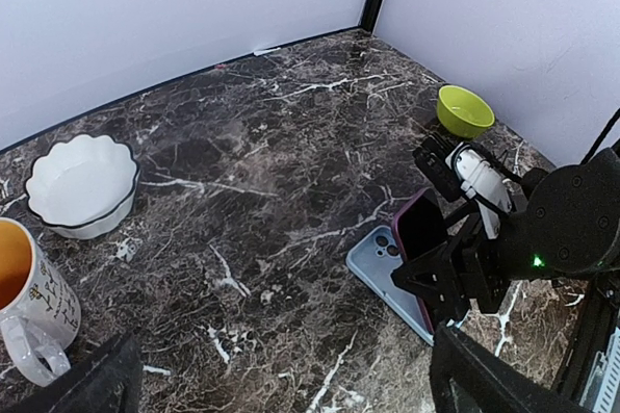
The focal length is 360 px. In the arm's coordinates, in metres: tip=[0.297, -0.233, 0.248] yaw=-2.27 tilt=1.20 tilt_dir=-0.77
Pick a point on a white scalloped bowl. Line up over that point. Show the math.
White scalloped bowl: pixel (80, 185)
Spot straight below the gripper: below the picture
Offset right in the picture ~ -0.210 m
Offset up in the picture ~ 0.230 m
Picture right, in the arm's axes = (cos(yaw), sin(yaw)) = (cos(-2.27), sin(-2.27)) = (-0.644, -0.765)
Picture up, in the arm's axes = (-sin(yaw), cos(yaw)) = (0.765, -0.644)
Move = offset right * picture right + offset up * picture up = -0.210 * (-0.644, -0.765) + 0.230 * (0.765, -0.644) = (0.311, 0.013) m
Goal = tip + move = (0.297, -0.233) + (0.311, 0.013) = (0.608, -0.220) m
Distance to move = sqrt(0.311**2 + 0.013**2) = 0.311 m
Lined up already (within 0.02 m)? 0.311 >= 0.02, so no
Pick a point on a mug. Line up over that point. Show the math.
Mug: pixel (8, 289)
Spot straight below the gripper: below the picture
Offset right in the picture ~ -0.224 m
Offset up in the picture ~ 0.069 m
Picture right, in the arm's axes = (cos(yaw), sin(yaw)) = (cos(-2.27), sin(-2.27)) = (-0.644, -0.765)
Picture up, in the arm's axes = (-sin(yaw), cos(yaw)) = (0.765, -0.644)
Move = offset right * picture right + offset up * picture up = -0.224 * (-0.644, -0.765) + 0.069 * (0.765, -0.644) = (0.197, 0.127) m
Goal = tip + move = (0.297, -0.233) + (0.197, 0.127) = (0.494, -0.106) m
Distance to move = sqrt(0.197**2 + 0.127**2) = 0.234 m
Lined up already (within 0.02 m)? 0.234 >= 0.02, so no
